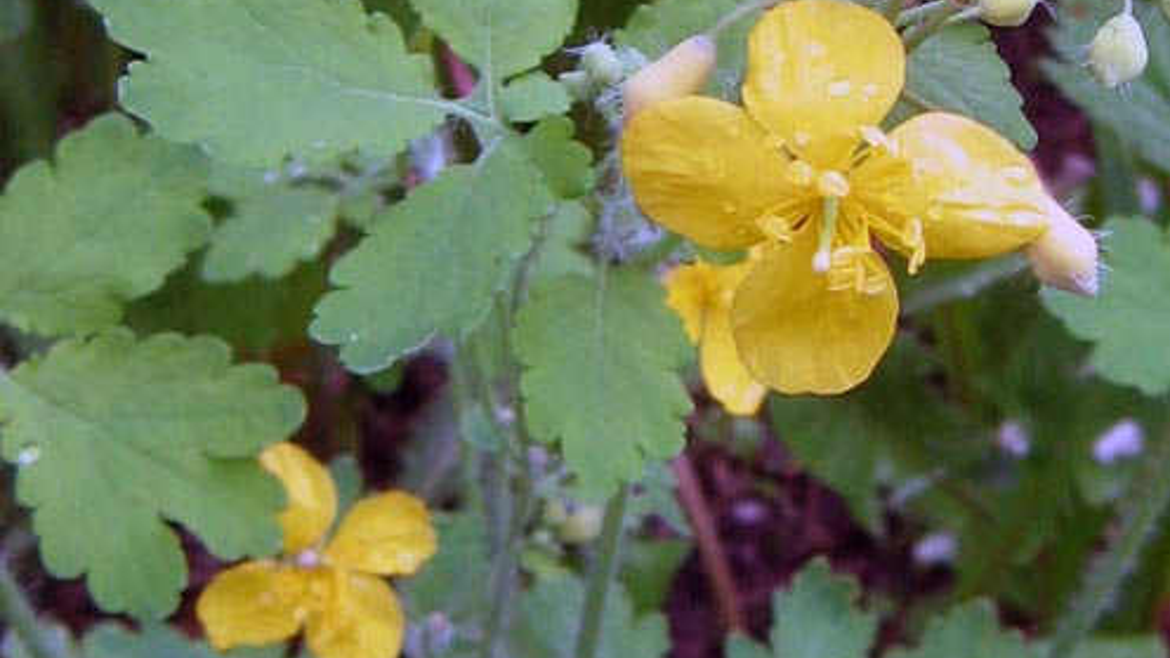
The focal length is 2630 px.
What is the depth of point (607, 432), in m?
0.179
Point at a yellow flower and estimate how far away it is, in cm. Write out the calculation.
Pixel: (824, 192)
Edge pixels: (649, 107), (1027, 244)
Span in the image = sqrt((1027 - 649)**2 + (244 - 107)**2) = 402 px
Real span ~ 2.7 cm
Distance from the camera = focal length * real span / span in the image = 2630 * 2.7 / 402 = 17.7 cm
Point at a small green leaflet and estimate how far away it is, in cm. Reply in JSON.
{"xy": [258, 55], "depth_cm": 18.1}
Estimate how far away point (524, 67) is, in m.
0.185
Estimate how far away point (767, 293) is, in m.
0.177
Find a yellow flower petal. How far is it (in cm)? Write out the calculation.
Pixel: (704, 170)
Edge pixels: (628, 126), (770, 211)
Span in the image = sqrt((770 - 628)**2 + (211 - 126)**2) = 165 px
Real span ~ 1.1 cm
Distance from the camera = focal length * real span / span in the image = 2630 * 1.1 / 165 = 17.5 cm
